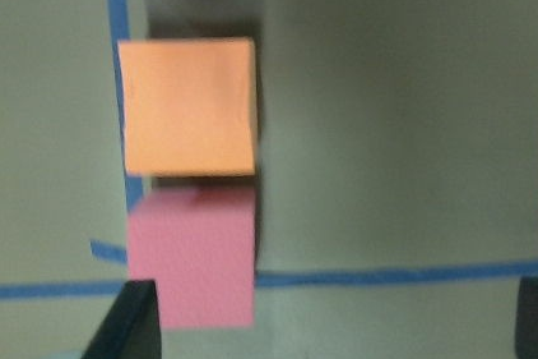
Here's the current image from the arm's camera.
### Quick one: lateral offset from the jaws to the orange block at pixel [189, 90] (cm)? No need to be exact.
Left: 6 centimetres

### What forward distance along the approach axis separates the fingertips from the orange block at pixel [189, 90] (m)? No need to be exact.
~0.12 metres

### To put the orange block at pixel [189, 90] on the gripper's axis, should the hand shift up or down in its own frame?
Up

